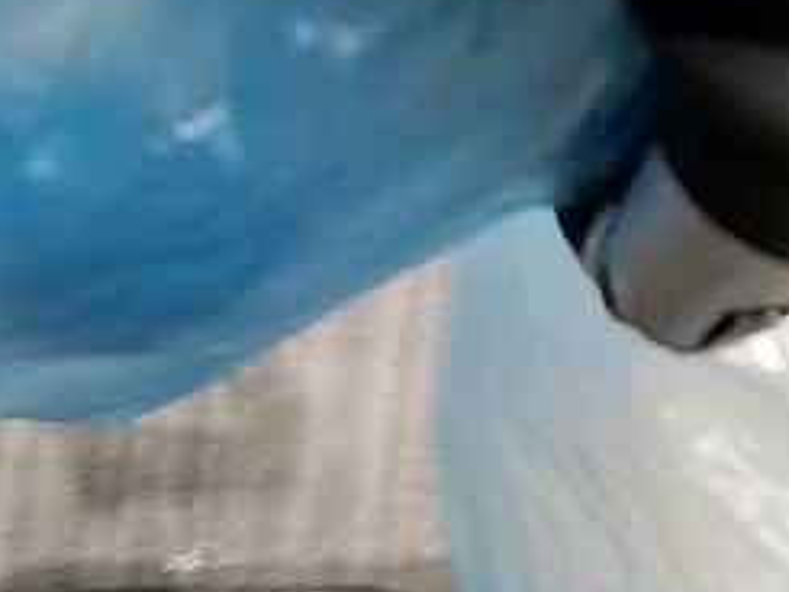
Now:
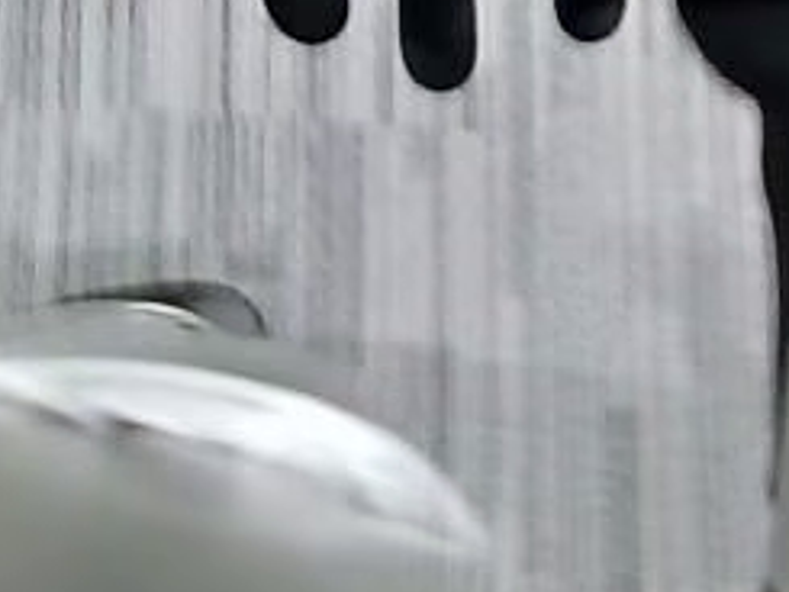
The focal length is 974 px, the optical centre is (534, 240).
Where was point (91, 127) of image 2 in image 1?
out of view
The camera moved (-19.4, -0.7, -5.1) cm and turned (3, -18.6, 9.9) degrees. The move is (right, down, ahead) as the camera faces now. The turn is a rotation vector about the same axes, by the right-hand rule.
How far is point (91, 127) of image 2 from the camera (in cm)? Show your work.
Match in image 1: out of view, so can't triangulate
Depth by eye: about 53.3 cm
